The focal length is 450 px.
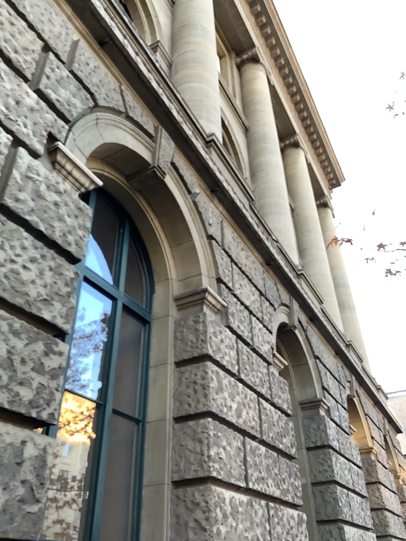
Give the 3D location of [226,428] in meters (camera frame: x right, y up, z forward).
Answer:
(0.22, -1.48, 4.09)

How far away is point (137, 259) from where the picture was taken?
4.67 m

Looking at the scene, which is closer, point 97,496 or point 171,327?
point 97,496

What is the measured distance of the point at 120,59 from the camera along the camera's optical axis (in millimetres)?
4160

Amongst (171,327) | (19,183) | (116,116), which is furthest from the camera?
(171,327)

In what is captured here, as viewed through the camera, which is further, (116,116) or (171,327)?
(171,327)

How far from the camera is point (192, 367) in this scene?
13.4 ft

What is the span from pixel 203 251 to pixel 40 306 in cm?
266

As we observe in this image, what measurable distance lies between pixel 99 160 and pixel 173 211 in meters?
0.99

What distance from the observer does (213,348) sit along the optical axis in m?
4.43

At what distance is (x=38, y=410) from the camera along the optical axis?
2.23 m

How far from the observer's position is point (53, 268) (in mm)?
2609

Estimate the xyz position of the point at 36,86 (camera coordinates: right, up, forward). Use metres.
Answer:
(-1.11, 1.19, 3.02)

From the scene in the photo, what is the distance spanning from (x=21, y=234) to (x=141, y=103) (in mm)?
2440

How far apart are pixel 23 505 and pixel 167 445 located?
1.92 meters

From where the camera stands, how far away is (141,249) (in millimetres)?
4805

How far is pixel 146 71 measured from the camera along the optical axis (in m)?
4.49

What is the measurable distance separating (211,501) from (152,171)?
9.92ft

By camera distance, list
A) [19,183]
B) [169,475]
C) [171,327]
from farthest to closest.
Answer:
[171,327] > [169,475] > [19,183]

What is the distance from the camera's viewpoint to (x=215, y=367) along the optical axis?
434 centimetres

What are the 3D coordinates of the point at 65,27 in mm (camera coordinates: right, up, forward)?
(-1089, 1895, 3613)

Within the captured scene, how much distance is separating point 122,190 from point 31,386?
2.64m
